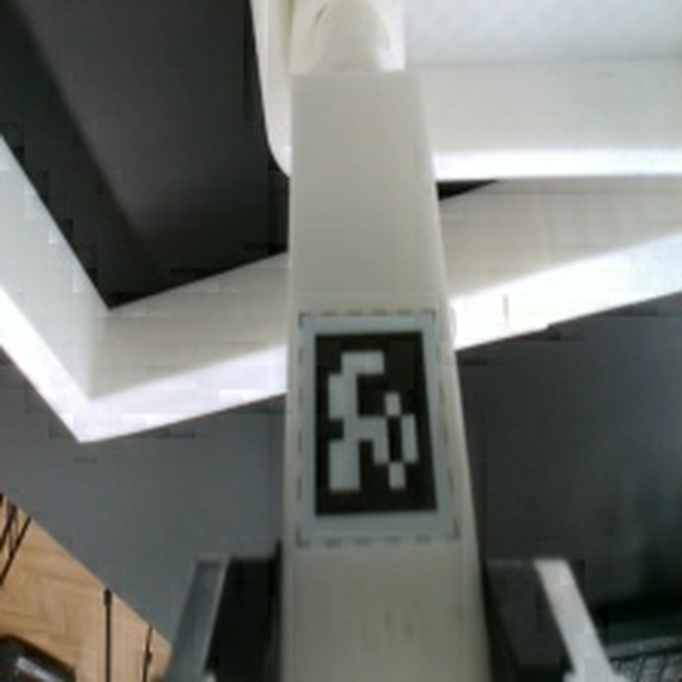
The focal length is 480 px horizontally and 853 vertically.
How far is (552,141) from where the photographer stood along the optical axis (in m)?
0.155

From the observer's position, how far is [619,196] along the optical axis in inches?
6.90

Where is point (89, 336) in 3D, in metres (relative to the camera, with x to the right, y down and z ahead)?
(-0.121, 0.000, 0.229)

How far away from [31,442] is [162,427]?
0.289ft

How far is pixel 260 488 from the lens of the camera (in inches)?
13.00

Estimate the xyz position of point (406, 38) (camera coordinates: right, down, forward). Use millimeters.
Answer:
(20, -57, 163)

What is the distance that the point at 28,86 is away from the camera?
0.590 ft

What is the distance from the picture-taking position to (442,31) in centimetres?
16.2

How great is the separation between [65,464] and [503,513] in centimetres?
29.7

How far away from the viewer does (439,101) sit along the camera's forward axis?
162mm

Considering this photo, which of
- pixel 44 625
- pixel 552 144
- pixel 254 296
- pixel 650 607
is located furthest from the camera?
pixel 44 625

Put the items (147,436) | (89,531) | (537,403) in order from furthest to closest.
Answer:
(89,531)
(147,436)
(537,403)

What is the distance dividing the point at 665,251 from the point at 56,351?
245 mm

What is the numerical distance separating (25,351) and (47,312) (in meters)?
0.014

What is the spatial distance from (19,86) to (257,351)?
0.342 ft

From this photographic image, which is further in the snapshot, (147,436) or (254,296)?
(147,436)

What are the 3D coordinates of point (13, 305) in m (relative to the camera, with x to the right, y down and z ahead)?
(-0.133, -0.007, 0.193)

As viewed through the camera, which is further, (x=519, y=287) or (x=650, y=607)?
(x=650, y=607)

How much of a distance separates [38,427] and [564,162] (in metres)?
0.302

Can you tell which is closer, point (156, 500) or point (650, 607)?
point (156, 500)

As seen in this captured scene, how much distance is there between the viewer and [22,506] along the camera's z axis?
350 mm

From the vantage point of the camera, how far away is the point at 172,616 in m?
0.457

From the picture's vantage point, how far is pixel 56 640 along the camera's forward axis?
8.210ft
